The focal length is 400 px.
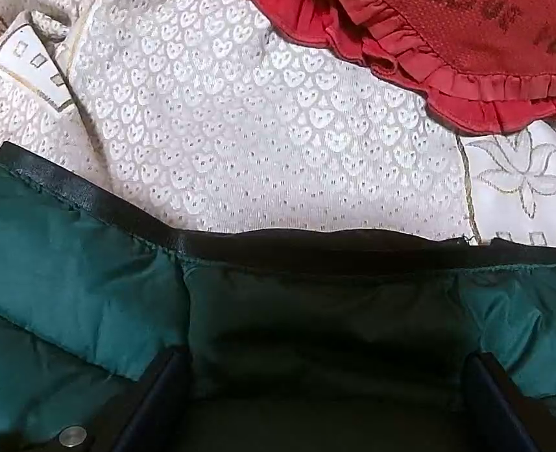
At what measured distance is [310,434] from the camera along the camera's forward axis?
0.090 metres

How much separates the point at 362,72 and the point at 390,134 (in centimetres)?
4.3

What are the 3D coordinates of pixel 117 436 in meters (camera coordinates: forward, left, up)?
(0.070, 0.034, -0.042)

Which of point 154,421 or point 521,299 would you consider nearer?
point 154,421

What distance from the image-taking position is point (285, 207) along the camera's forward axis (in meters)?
0.208

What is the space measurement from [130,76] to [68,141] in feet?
0.203

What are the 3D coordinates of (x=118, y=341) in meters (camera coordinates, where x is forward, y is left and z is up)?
(0.114, 0.051, -0.035)

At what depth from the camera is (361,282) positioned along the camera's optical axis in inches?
4.68

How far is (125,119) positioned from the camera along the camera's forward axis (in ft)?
0.731

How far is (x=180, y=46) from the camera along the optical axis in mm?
226

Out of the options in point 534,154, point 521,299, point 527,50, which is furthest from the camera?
point 534,154

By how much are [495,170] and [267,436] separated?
199mm

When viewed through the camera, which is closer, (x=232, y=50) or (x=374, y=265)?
(x=374, y=265)

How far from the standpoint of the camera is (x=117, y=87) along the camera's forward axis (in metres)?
0.225

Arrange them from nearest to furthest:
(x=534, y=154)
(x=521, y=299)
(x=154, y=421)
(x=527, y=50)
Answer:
1. (x=154, y=421)
2. (x=521, y=299)
3. (x=527, y=50)
4. (x=534, y=154)

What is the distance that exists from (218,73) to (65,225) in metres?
0.145

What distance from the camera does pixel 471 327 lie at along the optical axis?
4.29 inches

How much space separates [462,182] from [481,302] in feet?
0.388

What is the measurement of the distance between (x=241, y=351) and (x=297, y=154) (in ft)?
0.429

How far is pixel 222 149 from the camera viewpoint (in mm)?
217

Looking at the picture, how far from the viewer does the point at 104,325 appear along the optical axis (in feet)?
0.376

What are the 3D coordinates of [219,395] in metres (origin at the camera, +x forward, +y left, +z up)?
(0.108, 0.018, -0.048)

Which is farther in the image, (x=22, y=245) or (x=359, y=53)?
(x=359, y=53)
